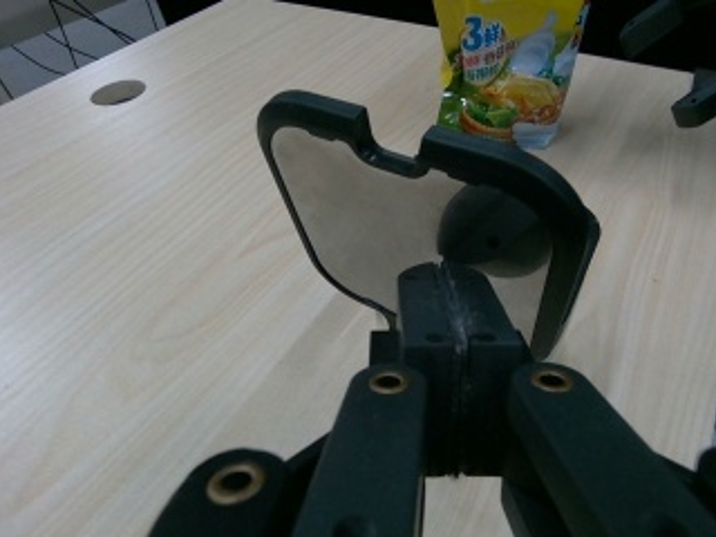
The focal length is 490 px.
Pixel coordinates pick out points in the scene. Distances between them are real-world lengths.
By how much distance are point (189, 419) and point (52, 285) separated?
5.36 inches

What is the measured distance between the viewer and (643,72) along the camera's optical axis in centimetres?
41.2

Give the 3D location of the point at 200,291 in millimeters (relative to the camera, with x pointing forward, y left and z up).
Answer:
(283, 88, -13)

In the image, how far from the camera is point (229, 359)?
0.250 m

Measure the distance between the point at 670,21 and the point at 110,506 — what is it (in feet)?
1.400

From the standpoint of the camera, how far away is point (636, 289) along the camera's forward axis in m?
0.250

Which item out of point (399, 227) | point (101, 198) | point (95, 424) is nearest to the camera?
point (399, 227)

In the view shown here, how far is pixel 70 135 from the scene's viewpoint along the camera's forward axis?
419 mm

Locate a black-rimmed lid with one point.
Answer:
(419, 218)

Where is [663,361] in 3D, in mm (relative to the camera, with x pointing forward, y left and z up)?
(221, -147, -45)

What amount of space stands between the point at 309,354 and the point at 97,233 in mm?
177

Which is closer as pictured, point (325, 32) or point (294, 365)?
point (294, 365)

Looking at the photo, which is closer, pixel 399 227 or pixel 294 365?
pixel 399 227

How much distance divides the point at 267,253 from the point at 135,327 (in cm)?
8.1

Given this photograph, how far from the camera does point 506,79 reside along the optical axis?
0.311 m

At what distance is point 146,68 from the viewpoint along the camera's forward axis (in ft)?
1.630

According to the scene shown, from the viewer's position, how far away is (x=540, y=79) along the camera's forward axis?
31.2cm

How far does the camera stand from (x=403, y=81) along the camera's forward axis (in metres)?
0.436
